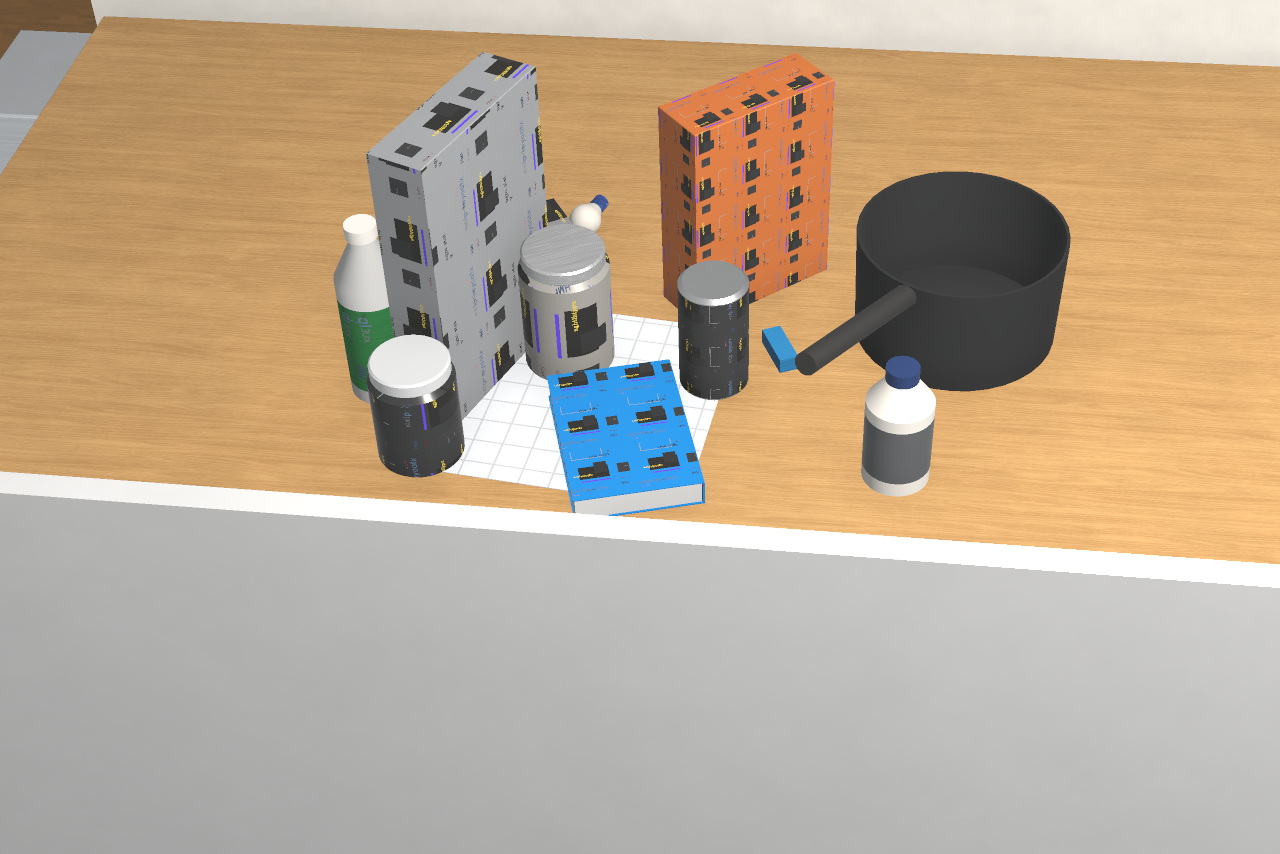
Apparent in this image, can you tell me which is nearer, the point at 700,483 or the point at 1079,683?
the point at 1079,683

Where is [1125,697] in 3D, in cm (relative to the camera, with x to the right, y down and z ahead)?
(31.8, 17.7, 128.0)

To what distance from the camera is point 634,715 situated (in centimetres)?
136.0

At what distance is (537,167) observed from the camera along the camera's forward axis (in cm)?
181.3

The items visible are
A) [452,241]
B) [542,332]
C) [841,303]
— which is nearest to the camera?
[452,241]

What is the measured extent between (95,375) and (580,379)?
481 mm

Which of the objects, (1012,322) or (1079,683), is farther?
(1012,322)

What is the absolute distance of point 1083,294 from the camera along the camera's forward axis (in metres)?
1.95

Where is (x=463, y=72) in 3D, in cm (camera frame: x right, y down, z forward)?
(-15.8, -31.7, 174.5)

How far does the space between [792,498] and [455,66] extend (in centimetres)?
82.2

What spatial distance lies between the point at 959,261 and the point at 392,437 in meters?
0.62

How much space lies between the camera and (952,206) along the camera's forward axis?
1.94m

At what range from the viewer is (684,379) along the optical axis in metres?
1.85

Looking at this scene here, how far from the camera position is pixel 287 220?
208.8cm

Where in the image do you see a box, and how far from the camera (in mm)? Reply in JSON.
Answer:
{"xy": [463, 217], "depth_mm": 1722}

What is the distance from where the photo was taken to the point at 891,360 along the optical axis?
5.550 feet

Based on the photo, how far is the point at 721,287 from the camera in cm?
178.1

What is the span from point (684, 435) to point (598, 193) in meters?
0.43
